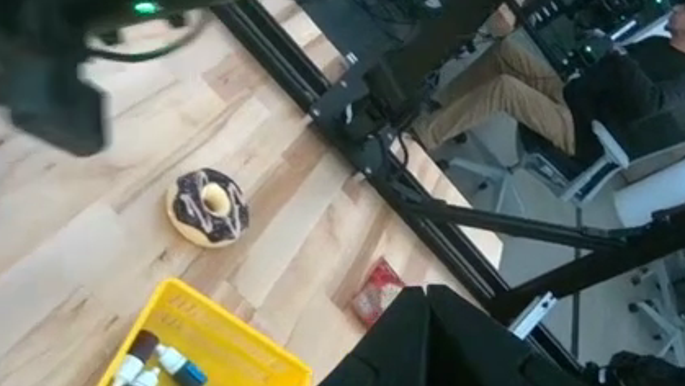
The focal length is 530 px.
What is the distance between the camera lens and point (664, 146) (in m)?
2.301

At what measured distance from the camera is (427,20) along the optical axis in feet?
1.930

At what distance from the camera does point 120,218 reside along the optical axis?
0.488 m

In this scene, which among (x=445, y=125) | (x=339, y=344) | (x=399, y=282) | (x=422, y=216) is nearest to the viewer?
(x=339, y=344)

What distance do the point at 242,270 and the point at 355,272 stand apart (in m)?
0.165

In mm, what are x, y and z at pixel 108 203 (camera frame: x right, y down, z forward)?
(-208, 10, 488)

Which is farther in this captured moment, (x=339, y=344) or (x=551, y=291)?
(x=551, y=291)

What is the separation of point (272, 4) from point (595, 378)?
81.2 centimetres

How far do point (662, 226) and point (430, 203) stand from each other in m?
0.309

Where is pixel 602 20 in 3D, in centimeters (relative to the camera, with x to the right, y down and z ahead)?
(129.9, -86.1, 257.8)

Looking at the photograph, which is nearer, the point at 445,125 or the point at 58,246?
the point at 58,246

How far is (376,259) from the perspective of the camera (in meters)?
0.703

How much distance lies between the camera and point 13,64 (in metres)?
0.263

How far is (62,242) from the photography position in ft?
1.453

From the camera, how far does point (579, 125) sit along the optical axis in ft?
7.861

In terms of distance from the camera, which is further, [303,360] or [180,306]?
[303,360]

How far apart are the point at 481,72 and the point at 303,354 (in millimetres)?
2214

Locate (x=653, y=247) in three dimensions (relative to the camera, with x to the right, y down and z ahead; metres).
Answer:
(0.408, 0.072, 0.662)

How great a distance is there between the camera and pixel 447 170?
2821mm

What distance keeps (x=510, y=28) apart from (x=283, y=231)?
62.20 inches

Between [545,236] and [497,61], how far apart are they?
1.896m

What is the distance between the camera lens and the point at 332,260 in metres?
0.645

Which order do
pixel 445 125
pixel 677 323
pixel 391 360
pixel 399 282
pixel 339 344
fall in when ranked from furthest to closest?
pixel 677 323 → pixel 445 125 → pixel 399 282 → pixel 339 344 → pixel 391 360
